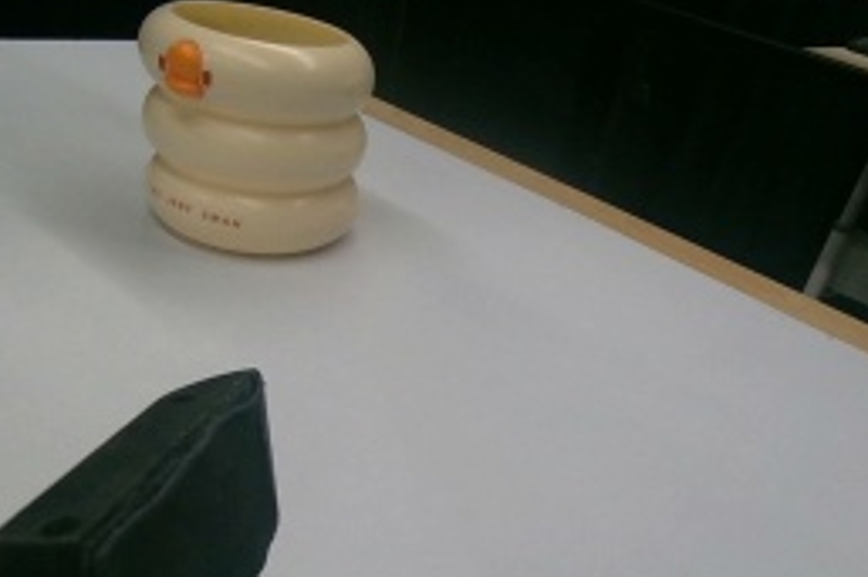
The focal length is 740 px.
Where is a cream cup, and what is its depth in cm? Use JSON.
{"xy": [258, 129], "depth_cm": 32.1}
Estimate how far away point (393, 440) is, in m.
0.27
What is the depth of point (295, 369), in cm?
28.8
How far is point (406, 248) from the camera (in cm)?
40.5
